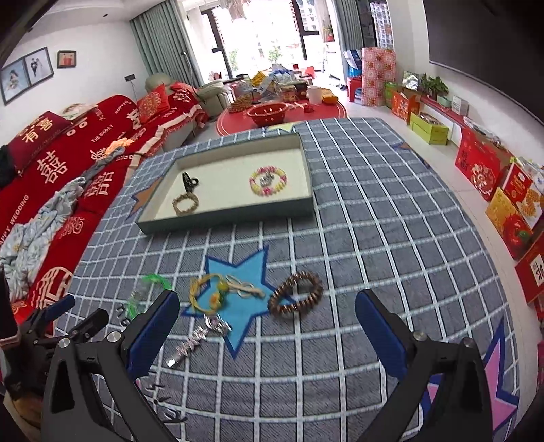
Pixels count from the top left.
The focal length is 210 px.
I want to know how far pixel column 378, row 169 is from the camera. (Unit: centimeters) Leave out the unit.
32.1
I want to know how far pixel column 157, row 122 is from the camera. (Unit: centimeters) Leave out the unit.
146.8
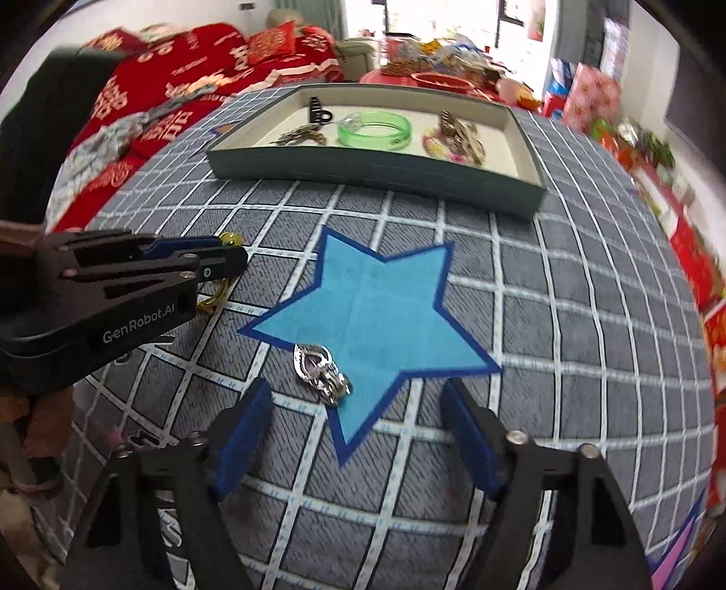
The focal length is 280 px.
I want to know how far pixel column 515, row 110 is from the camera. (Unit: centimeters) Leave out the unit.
32.9
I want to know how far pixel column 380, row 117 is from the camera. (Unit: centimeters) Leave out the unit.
25.0
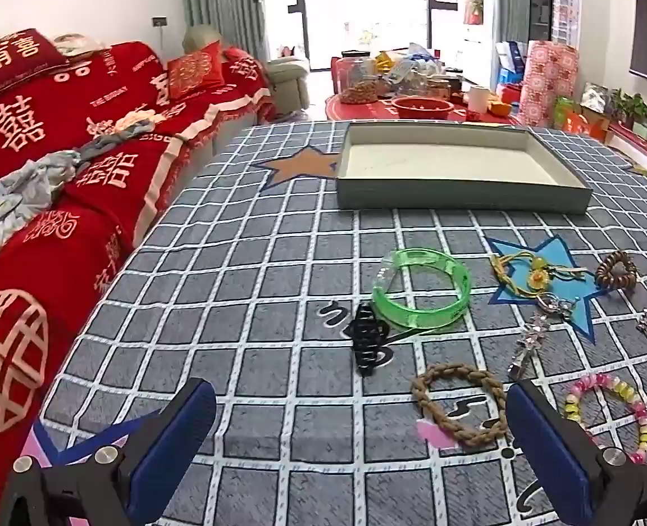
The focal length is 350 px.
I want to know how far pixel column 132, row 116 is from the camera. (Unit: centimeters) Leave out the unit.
129.5
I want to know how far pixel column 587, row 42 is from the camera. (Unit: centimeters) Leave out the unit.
168.4
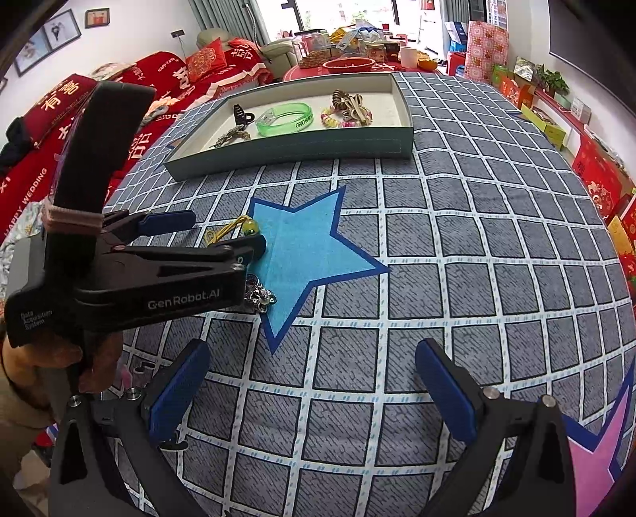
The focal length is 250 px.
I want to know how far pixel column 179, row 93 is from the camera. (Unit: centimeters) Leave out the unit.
137.2
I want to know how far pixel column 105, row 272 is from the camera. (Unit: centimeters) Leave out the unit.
7.4
